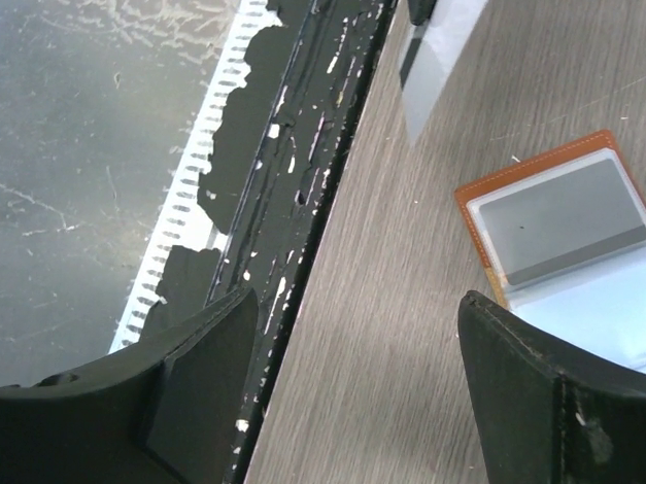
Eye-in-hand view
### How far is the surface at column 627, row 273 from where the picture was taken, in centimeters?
23.8

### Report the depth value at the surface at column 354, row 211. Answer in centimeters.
31.3

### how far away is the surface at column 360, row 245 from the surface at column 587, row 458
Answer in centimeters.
24.7

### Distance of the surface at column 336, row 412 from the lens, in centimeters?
28.4

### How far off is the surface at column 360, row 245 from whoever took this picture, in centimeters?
30.6

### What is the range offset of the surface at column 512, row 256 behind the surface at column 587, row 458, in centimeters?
19.9

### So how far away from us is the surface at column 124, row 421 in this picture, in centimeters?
7.1

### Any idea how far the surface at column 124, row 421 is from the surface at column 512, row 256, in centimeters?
23.9

